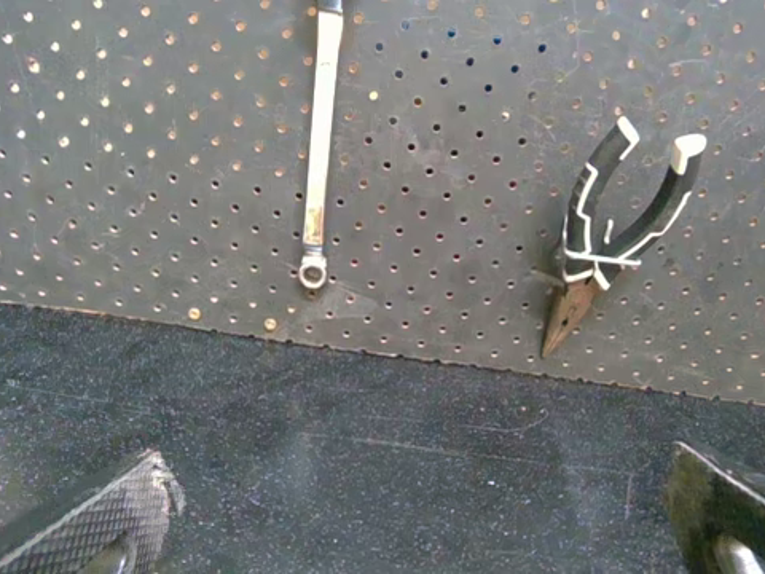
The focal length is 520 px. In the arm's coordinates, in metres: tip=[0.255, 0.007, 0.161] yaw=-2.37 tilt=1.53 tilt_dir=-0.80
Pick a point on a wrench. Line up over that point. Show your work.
Wrench: at (319, 144)
Spot straight below the gripper: below the picture
Offset right in the picture ≈ -0.067 m
Offset up in the picture ≈ 0.234 m
Picture right, in the arm's axes = (cos(yaw), sin(yaw)) = (cos(-2.37), sin(-2.37)) = (-0.717, -0.697)
Picture up, in the arm's axes = (-sin(yaw), cos(yaw)) = (0.697, -0.717)
Move = offset right × picture right + offset up × picture up = -0.067 × (-0.717, -0.697) + 0.234 × (0.697, -0.717) = (0.211, -0.121) m
Goal = tip + move = (0.255, 0.007) + (0.211, -0.121) = (0.466, -0.114) m
Length of the move = √(0.211² + (-0.121)²) = 0.243 m
Already lined up (within 0.02 m)? 0.243 ≥ 0.02, so no
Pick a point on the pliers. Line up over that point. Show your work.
Pliers: at (580, 247)
Spot straight below the gripper: below the picture
Offset right in the picture ≈ 0.091 m
Offset up in the picture ≈ 0.207 m
Picture right, in the arm's axes = (cos(yaw), sin(yaw)) = (cos(-2.37), sin(-2.37)) = (-0.717, -0.697)
Picture up, in the arm's axes = (-sin(yaw), cos(yaw)) = (0.697, -0.717)
Move = offset right × picture right + offset up × picture up = 0.091 × (-0.717, -0.697) + 0.207 × (0.697, -0.717) = (0.079, -0.212) m
Goal = tip + move = (0.255, 0.007) + (0.079, -0.212) = (0.334, -0.205) m
Length of the move = √(0.079² + (-0.212)²) = 0.226 m
Already lined up (within 0.02 m)? 0.226 ≥ 0.02, so no
